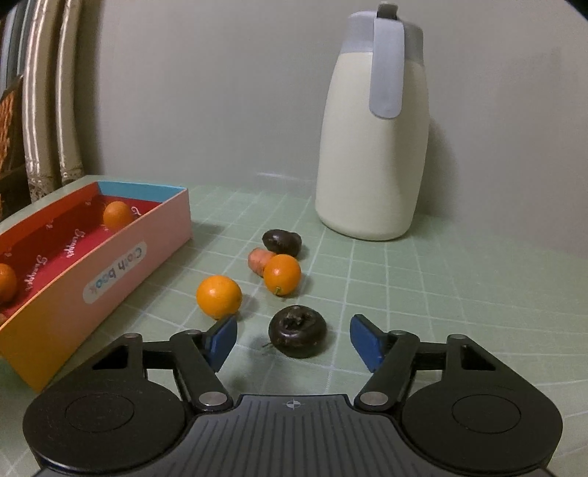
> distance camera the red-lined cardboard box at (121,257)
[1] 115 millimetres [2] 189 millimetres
[2]
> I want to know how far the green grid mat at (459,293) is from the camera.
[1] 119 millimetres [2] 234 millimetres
[2]
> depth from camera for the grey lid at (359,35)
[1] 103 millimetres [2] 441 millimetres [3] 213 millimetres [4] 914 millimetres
[3]
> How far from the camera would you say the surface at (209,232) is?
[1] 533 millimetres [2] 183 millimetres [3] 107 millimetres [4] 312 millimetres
[4]
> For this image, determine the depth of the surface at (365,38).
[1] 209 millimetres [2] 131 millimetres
[1]
